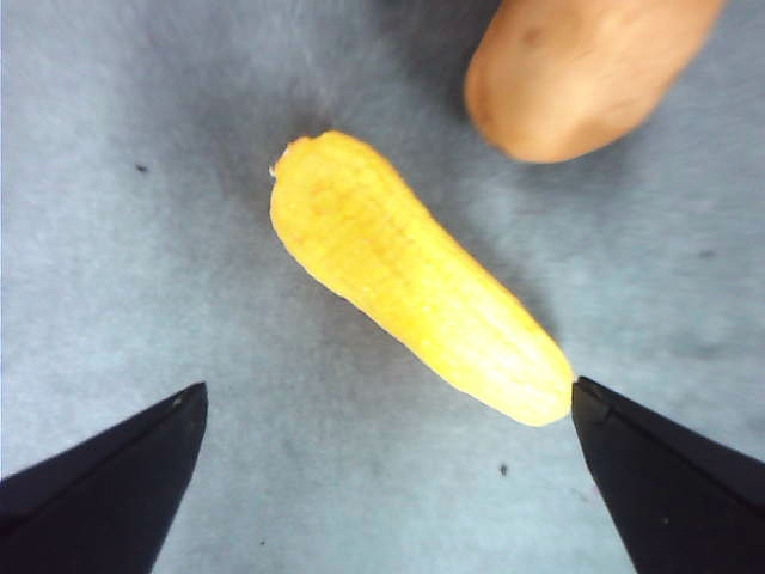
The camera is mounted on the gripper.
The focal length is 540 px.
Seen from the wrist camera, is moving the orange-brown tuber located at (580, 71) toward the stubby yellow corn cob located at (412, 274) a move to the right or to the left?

left

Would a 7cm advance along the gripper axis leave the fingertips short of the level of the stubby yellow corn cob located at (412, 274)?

Nope.

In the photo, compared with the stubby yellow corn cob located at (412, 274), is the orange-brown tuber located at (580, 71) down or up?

up

